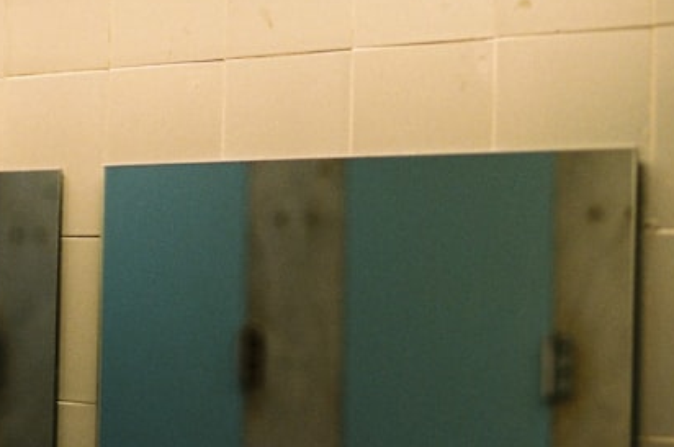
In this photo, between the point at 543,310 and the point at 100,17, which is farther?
the point at 100,17

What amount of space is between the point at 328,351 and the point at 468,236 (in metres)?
0.21

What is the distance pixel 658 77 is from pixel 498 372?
0.33 meters

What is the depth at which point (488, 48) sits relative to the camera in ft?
4.19

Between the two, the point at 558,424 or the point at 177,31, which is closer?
the point at 558,424

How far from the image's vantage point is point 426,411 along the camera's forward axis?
4.17 feet

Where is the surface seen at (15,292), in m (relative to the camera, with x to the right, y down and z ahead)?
(-0.41, 0.09, 1.54)

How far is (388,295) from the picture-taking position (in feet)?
4.25

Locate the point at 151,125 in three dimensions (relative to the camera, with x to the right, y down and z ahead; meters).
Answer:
(-0.22, -0.12, 1.47)

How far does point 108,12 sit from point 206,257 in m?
0.34

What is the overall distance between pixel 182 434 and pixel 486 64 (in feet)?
1.81

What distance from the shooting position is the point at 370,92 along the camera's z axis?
1.33 m

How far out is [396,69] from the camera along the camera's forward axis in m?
1.32

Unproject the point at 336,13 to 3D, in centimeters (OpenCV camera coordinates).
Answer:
(0, -23, 136)

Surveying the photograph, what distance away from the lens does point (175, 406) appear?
56.0 inches

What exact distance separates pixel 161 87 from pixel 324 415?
0.44 m

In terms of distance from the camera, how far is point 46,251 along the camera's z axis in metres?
1.52

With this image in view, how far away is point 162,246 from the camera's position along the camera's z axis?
56.5 inches

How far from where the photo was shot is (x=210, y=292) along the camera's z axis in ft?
4.61

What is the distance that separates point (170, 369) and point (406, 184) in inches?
14.4
